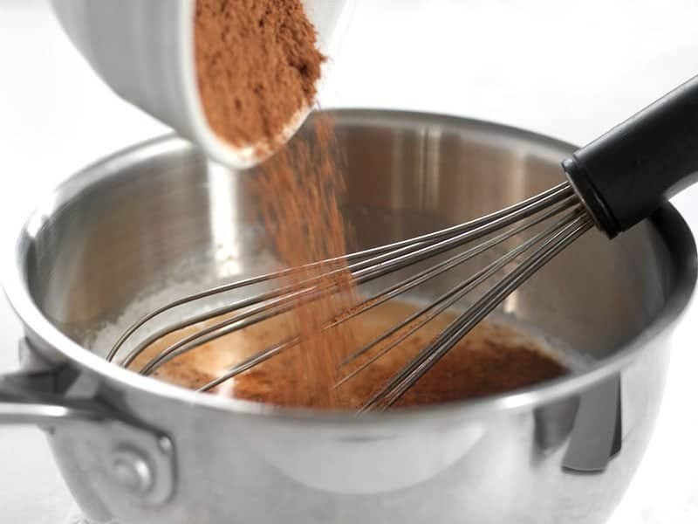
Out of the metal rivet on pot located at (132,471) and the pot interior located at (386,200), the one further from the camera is the pot interior.
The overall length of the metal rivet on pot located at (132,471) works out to 0.01 m.
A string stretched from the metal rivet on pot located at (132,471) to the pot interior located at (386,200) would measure 0.15 m.
